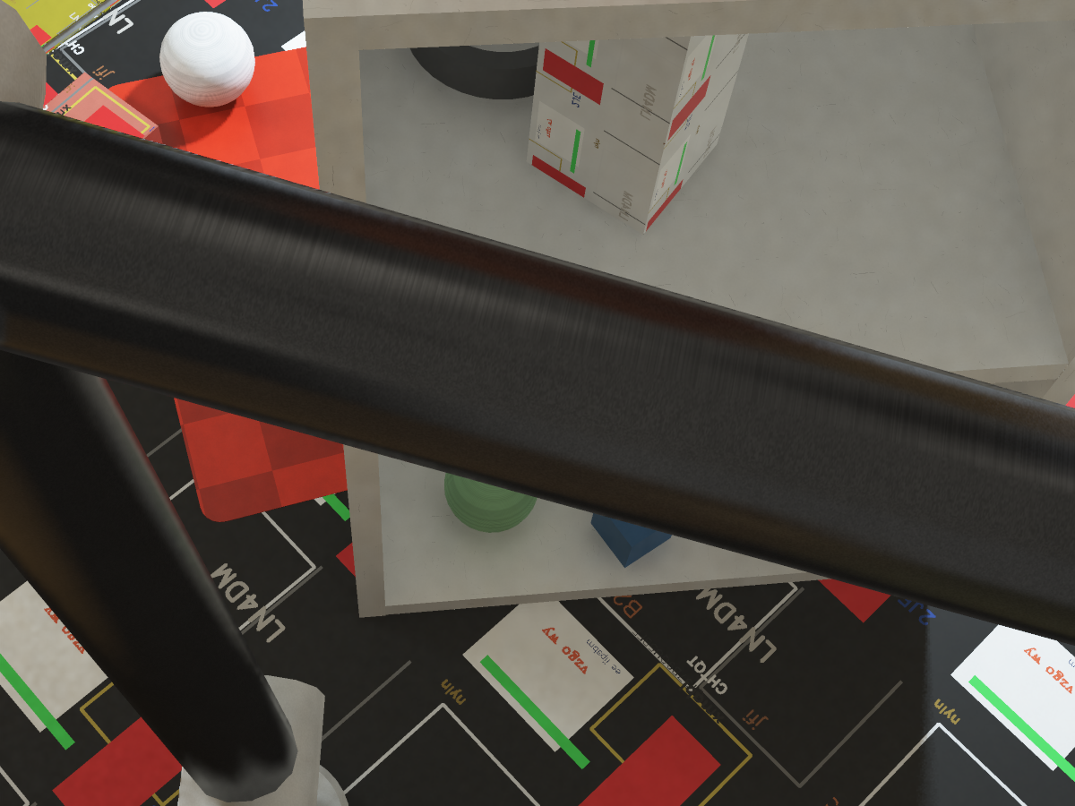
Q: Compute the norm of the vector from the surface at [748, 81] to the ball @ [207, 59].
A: Approx. 42.1 centimeters
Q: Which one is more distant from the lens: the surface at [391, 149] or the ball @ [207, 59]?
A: The ball @ [207, 59]
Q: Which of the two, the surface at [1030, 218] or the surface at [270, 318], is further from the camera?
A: The surface at [1030, 218]
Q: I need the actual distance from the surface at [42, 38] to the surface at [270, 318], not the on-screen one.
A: Approx. 90.3 centimeters
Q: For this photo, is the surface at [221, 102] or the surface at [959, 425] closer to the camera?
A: The surface at [959, 425]
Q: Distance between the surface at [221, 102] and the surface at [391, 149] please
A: Approx. 36.0 centimeters
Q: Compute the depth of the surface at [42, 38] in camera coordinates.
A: Approx. 112.1 centimeters
